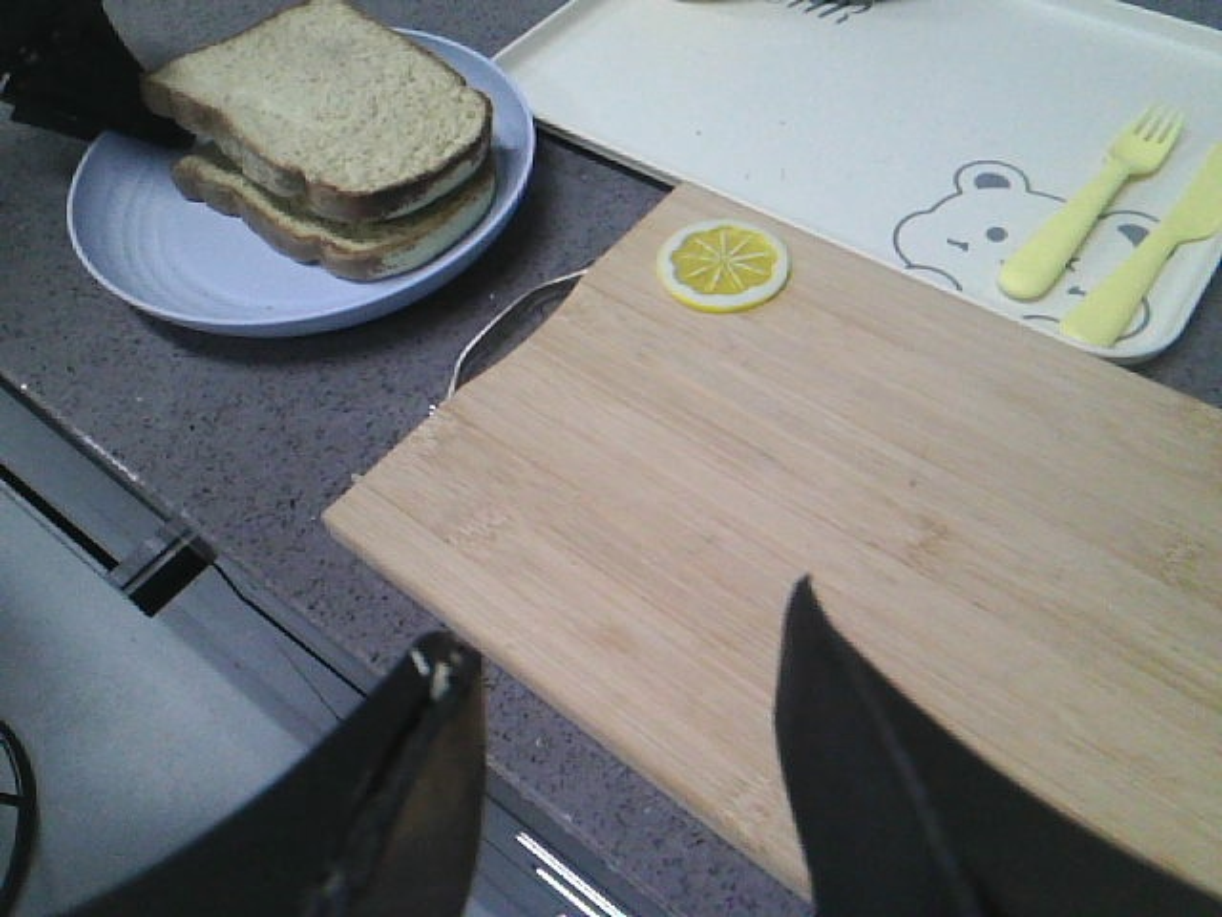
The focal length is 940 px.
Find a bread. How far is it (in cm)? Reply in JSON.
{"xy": [329, 106], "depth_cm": 44.1}
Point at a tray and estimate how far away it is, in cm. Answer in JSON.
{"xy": [909, 132], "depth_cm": 49.3}
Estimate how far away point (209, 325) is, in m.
0.41
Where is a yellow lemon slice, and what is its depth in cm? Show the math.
Pixel: (718, 266)
Edges: (655, 266), (789, 266)
Size in the image = 789 - 655 = 134 px
Real size ≈ 5.9 cm
Depth = focal length × real size / size in the image = 940 × 5.9 / 134 = 41.4 cm
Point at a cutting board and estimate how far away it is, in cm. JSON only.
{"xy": [995, 501], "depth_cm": 34.1}
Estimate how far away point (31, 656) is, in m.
1.28
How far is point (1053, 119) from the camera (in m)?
0.49
